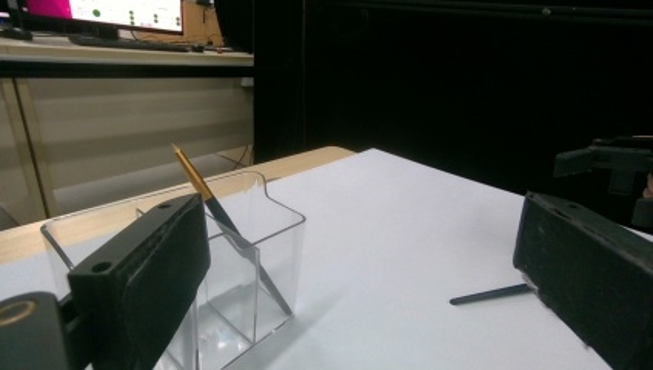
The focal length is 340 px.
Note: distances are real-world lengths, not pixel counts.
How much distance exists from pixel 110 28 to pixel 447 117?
4.841ft

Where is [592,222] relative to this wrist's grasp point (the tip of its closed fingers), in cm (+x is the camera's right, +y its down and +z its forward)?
(5.0, 0.1, -3.9)

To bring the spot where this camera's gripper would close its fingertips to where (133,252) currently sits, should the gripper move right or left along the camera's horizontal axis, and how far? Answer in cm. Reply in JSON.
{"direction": "left", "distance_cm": 4.6}

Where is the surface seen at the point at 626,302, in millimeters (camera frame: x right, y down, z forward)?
(57, 22, 63)

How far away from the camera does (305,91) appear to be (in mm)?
1605

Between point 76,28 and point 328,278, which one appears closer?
point 328,278

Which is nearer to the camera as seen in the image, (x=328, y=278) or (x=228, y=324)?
(x=228, y=324)

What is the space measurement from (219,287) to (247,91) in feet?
6.00

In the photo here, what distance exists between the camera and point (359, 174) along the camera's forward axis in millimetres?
550

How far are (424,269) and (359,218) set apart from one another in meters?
0.11

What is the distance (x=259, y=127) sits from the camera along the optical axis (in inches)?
57.70

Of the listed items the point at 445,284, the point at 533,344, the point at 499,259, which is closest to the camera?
the point at 533,344

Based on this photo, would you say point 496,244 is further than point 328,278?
Yes

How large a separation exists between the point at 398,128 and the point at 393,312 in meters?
1.19

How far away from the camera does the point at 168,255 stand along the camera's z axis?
72mm

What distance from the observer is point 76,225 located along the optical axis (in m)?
0.17

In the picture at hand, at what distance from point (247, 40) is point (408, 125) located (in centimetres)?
119.8

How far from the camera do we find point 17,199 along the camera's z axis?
45.32 inches

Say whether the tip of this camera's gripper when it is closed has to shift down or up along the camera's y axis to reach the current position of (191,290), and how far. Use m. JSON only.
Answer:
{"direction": "down", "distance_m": 0.018}

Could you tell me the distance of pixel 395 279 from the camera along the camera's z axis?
0.31m

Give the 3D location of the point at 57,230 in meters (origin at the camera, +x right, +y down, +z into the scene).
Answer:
(-0.129, 0.022, 0.158)

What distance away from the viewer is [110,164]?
4.530 feet

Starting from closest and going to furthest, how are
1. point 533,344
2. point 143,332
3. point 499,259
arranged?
point 143,332, point 533,344, point 499,259

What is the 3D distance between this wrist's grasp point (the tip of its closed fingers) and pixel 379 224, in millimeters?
301

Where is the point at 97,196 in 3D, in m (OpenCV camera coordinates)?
(-1.022, 0.050, 1.479)

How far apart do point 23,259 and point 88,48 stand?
1.21m

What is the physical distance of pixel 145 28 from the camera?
1543 mm
